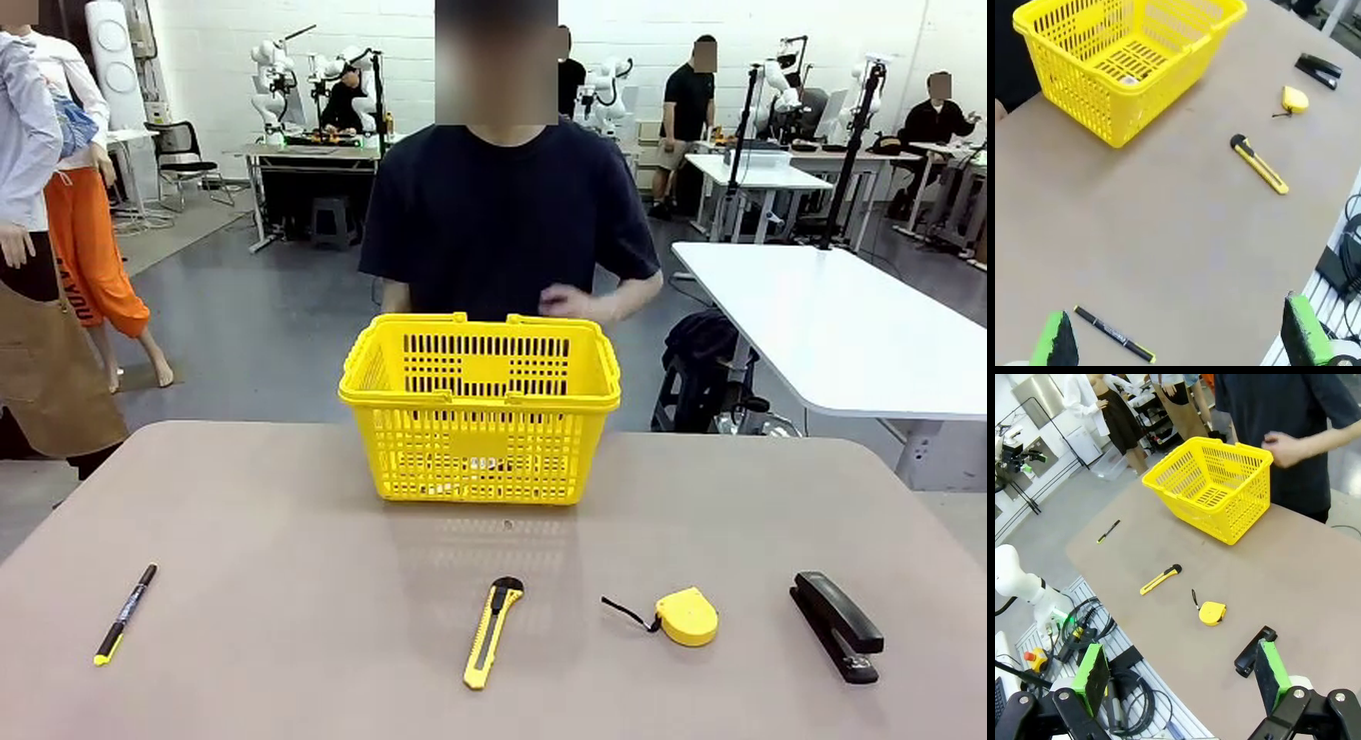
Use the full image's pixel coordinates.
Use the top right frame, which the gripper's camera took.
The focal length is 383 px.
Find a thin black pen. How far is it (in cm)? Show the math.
Pixel: (1114, 336)
Edges: (1074, 309), (1155, 361)
Apparent span = √((1155 - 1074)² + (361 - 309)²) = 96 px
Physical span ≈ 13.4 cm
Distance from the camera = focal length · physical span / apparent span = 383 · 13.4 / 96 = 53.5 cm
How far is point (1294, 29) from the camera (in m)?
0.971
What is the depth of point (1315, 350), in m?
0.098
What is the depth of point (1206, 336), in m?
0.528
